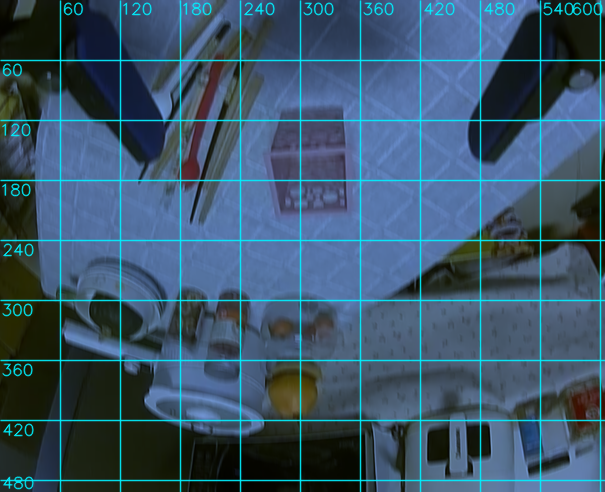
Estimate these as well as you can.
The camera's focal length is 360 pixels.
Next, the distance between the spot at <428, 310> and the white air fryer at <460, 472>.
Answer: 35.1 cm
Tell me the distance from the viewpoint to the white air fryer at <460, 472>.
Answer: 49.2 cm
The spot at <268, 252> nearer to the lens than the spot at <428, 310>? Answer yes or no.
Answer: yes
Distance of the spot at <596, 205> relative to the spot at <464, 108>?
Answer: 68.5 cm
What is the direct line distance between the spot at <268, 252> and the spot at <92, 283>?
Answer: 30.5 cm
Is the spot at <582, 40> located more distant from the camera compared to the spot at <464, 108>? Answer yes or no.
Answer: no
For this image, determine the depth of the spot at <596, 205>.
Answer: 70.7 cm
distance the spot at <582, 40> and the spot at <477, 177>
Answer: 40.1 cm
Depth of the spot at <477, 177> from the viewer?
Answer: 41.5 cm
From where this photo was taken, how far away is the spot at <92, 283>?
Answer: 52.8 cm
